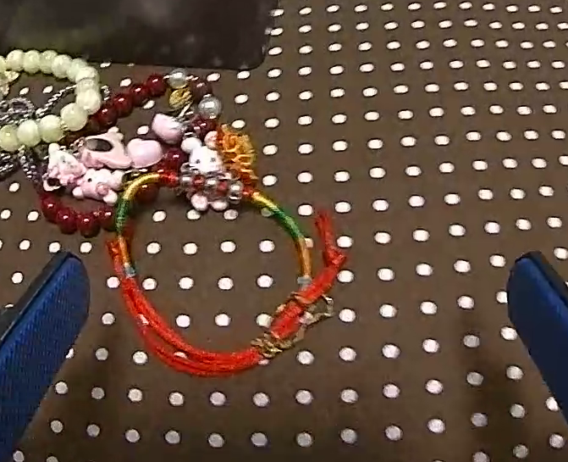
How far off is point (211, 327) from whoever took this picture? A rough figure will do. Write numbers in words.
one hundred fifty-one millimetres
How far off is point (206, 85) from whoever took this picture? A rough figure will do. Write numbers in words.
one hundred ninety millimetres
How far off is point (362, 61) from whoever took this picture? A rough figure will do. Write numbers in words.
one hundred ninety-three millimetres
How far off is point (510, 415) from whoever took this picture? A rough figure will do. Write numbers in words.
one hundred thirty-two millimetres
